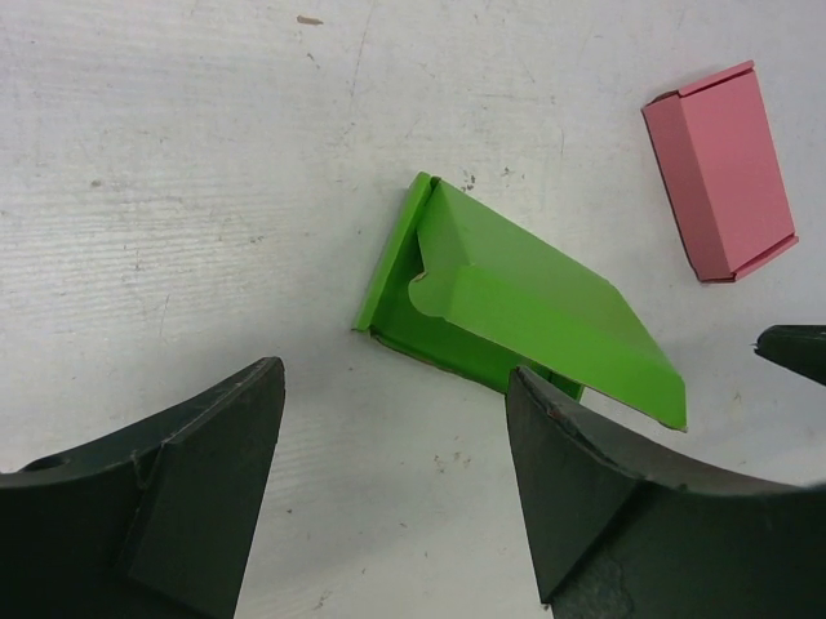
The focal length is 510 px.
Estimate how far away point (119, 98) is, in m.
0.207
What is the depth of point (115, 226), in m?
0.206
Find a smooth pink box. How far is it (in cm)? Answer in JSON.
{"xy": [710, 132], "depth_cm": 31.9}
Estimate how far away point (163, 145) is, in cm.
21.4
